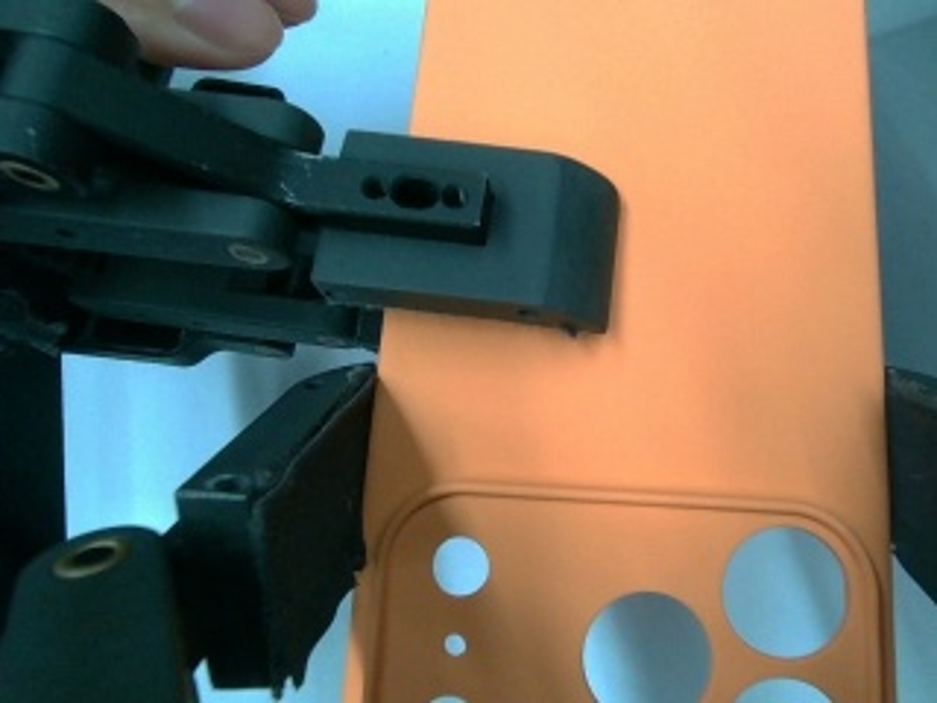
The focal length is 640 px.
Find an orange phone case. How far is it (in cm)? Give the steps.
Pixel: (613, 449)
Endpoints: (382, 351), (879, 351)
Span in pixels = 879 − 382 = 497 px
True span ≈ 6.6 cm
Distance from the camera = focal length × true span / span in pixels = 640 × 6.6 / 497 = 8.5 cm
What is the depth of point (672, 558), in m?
0.08
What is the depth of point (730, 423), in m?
0.08
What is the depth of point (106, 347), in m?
0.12
